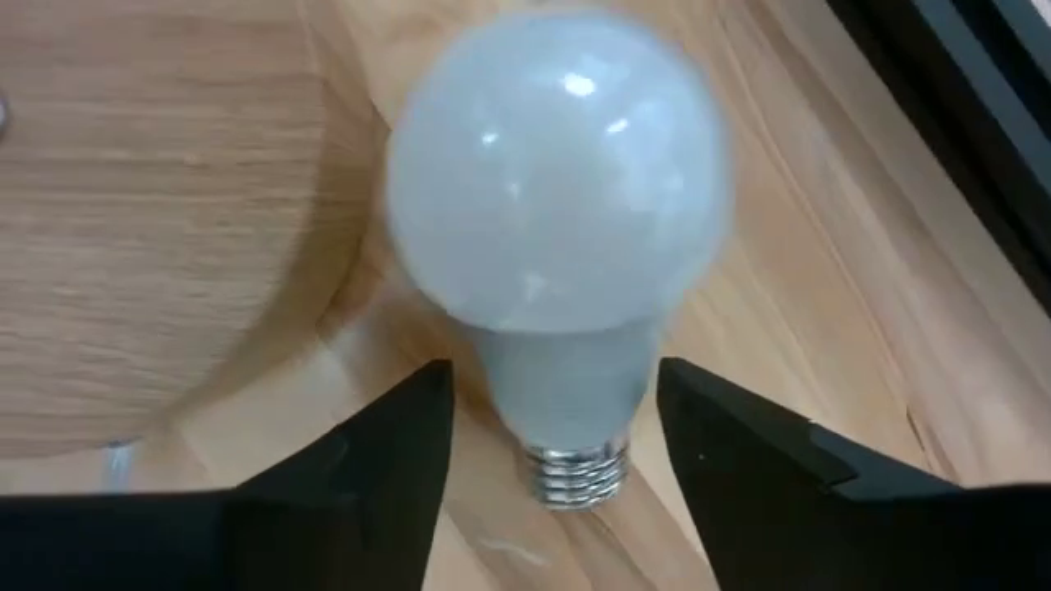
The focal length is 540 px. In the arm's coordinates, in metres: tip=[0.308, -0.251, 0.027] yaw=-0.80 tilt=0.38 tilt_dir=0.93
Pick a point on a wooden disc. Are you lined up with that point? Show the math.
Wooden disc: at (148, 214)
Spot straight below the gripper: (571, 386)
Error right in the image ≈ -0.084 m
Error up in the image ≈ 0.034 m
Image right, in the arm's axes = (cos(yaw), sin(yaw)) = (cos(-0.80), sin(-0.80)) = (0.697, -0.717)
Image up, in the arm's axes = (-sin(yaw), cos(yaw)) = (0.717, 0.697)
Move = error right × image right + error up × image up = -0.084 × (0.697, -0.717) + 0.034 × (0.717, 0.697) = (-0.034, 0.084) m
Goal = tip + move = (0.308, -0.251) + (-0.034, 0.084) = (0.274, -0.167) m
Distance to move = √((-0.034)² + 0.084²) = 0.091 m
Lined up (within 0.02 m)? 0.091 ≥ 0.02, so no
